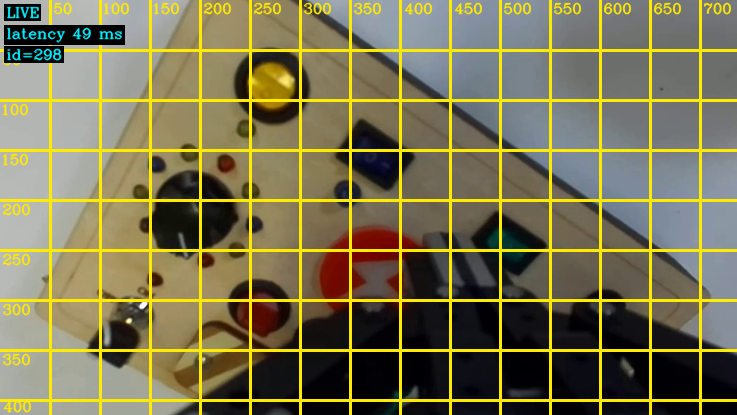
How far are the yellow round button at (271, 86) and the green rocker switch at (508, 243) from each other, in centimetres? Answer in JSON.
{"value_cm": 9.0}
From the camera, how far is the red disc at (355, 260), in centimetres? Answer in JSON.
{"value_cm": 17.7}
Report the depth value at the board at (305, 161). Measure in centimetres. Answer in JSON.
{"value_cm": 16.6}
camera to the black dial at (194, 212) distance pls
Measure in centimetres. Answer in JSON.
{"value_cm": 16.1}
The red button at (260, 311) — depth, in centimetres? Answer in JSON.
{"value_cm": 18.1}
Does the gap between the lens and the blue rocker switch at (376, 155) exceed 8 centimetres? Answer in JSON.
{"value": true}
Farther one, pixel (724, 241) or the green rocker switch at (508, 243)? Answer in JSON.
{"value": "pixel (724, 241)"}
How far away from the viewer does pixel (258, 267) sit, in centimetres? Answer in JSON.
{"value_cm": 18.0}
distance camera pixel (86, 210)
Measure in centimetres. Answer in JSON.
{"value_cm": 17.5}
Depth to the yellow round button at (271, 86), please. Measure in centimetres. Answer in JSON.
{"value_cm": 15.6}
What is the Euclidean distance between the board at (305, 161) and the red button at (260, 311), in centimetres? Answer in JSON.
{"value_cm": 5.6}
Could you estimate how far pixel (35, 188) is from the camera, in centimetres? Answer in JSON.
{"value_cm": 20.3}
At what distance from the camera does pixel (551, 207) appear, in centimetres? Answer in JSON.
{"value_cm": 16.9}
